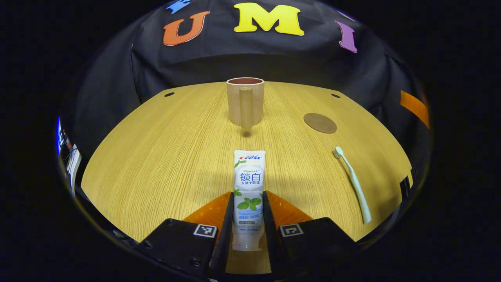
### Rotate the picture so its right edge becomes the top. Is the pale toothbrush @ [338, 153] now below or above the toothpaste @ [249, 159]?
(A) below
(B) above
B

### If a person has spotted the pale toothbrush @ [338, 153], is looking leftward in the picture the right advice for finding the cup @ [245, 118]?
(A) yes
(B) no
A

